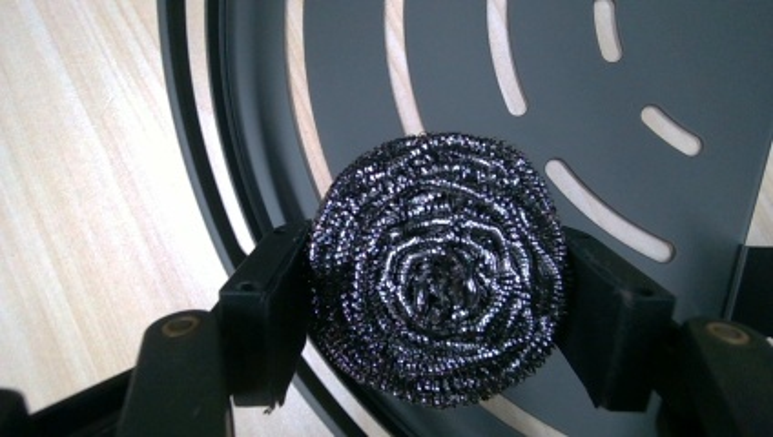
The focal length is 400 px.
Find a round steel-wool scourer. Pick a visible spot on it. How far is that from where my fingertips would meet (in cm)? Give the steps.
Where the fingertips would meet: pixel (417, 241), depth ~ 11.2 cm
Round steel-wool scourer: pixel (438, 246), depth ~ 6.8 cm
Ahead = object depth - fingertip depth = 6.8 - 11.2 = -4.4 cm
Right of the fingertips ~ 0.0 cm
Down from the fingertips ~ -0.2 cm
Distance = sqrt(ahead**2 + right**2 + down**2) = sqrt((-4.4)**2 + 0.0**2 + (-0.2)**2) = 4.4 cm
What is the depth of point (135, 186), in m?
0.162
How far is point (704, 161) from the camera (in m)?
0.146
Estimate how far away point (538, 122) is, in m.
0.151
